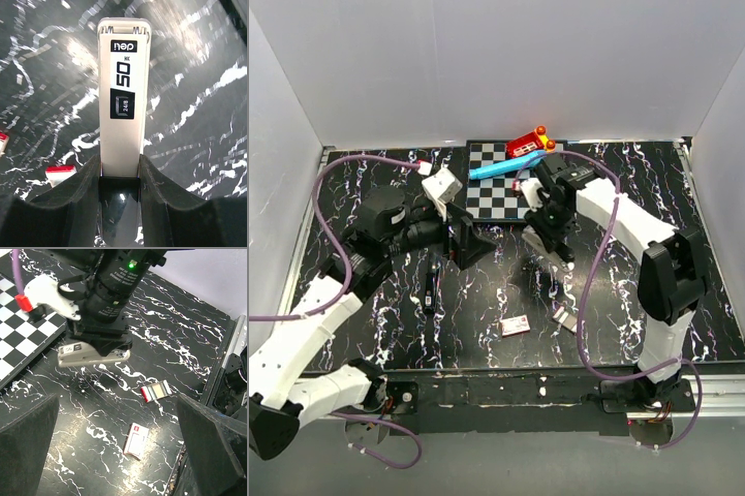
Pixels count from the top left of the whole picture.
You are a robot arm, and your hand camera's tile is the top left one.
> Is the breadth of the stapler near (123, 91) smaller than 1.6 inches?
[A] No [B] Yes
B
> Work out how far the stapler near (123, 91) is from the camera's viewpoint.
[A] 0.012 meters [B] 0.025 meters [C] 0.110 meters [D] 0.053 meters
C
